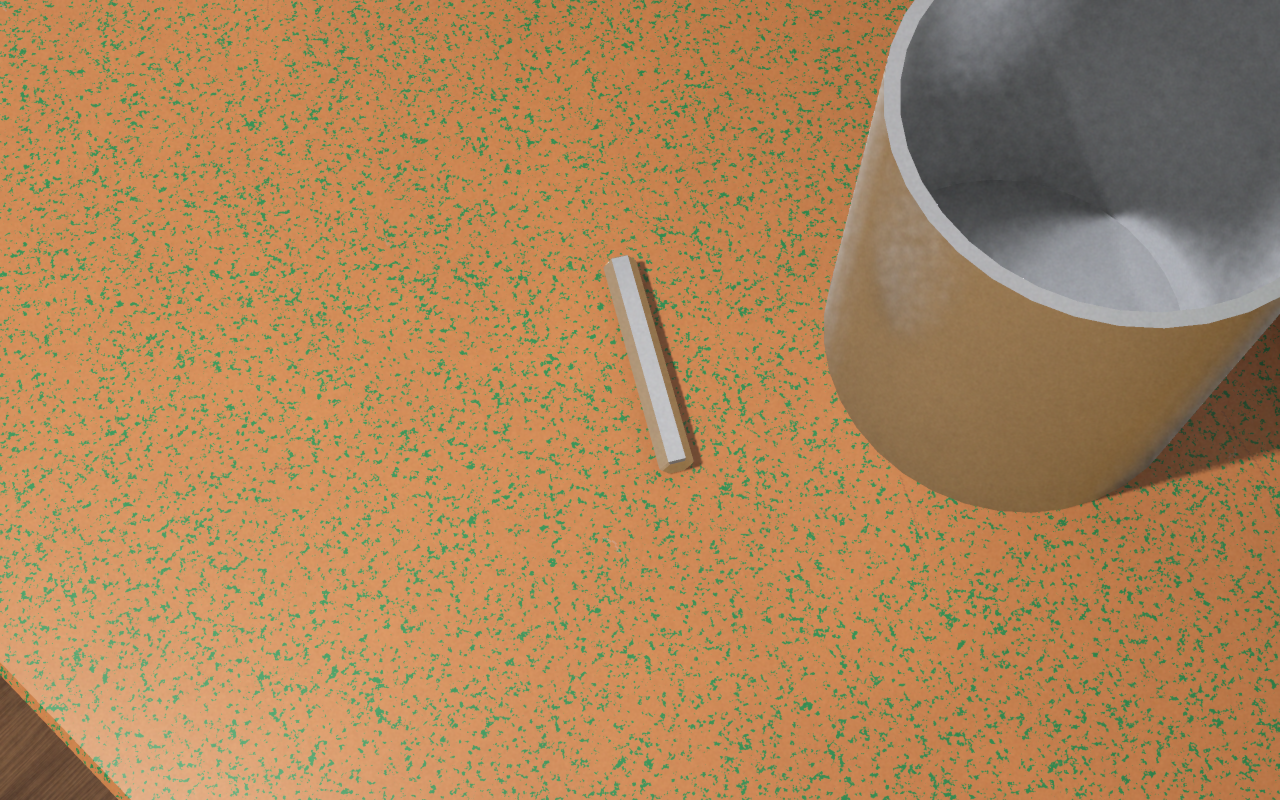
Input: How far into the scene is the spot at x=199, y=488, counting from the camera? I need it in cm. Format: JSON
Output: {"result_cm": 35.9}
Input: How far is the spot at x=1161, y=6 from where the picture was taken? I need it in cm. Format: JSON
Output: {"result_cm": 31.8}
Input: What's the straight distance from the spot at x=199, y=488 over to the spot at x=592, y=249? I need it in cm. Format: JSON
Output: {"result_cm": 10.8}
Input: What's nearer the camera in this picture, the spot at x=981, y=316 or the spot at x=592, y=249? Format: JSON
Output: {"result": "spot at x=981, y=316"}
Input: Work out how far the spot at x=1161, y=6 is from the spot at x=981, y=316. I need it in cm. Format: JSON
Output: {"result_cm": 8.4}
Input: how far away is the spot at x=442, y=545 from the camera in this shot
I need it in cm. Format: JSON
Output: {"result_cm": 35.4}
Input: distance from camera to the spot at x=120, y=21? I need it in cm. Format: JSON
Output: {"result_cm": 40.9}
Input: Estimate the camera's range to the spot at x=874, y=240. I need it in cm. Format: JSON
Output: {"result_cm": 30.7}
